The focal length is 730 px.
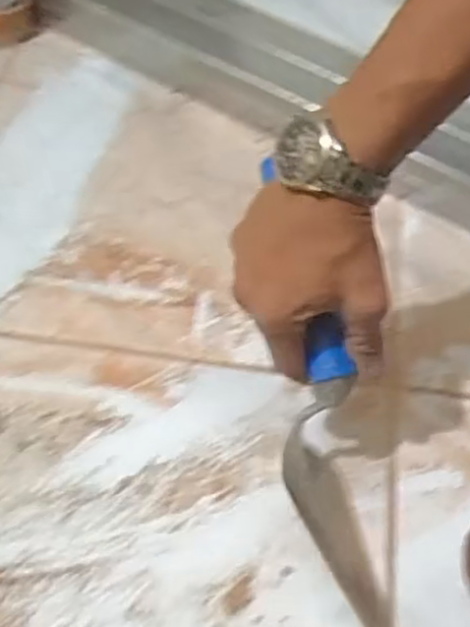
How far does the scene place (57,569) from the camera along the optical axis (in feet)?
1.532

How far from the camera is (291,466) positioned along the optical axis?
1.530ft

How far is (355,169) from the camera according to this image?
39.0cm

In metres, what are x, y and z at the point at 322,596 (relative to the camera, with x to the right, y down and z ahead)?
(0.055, 0.179, 0.459)

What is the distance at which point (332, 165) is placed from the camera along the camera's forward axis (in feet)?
1.272

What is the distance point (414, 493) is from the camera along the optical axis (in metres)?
0.501

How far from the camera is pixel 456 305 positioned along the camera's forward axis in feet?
1.966

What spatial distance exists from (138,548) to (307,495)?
0.116 meters

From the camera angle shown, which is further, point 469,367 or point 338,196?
point 469,367

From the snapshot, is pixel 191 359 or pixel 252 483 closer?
pixel 252 483

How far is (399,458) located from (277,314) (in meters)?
0.170

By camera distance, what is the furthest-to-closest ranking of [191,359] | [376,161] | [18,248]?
[18,248] > [191,359] > [376,161]

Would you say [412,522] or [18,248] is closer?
[412,522]

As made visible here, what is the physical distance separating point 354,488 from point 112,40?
517mm

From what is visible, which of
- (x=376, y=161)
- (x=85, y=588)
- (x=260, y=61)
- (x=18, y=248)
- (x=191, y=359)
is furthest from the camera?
(x=260, y=61)

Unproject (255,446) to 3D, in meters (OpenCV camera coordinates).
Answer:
(0.015, 0.094, 0.519)

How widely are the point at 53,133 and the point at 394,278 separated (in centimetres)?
35.1

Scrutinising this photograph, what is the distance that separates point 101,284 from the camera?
600 millimetres

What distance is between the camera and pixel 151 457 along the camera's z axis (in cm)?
51.3

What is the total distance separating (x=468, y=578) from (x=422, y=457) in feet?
0.306

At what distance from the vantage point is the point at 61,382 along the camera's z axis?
54.8 cm

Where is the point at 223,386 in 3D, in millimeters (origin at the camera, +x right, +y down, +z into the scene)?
(-8, 54, 546)

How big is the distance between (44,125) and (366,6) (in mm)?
385
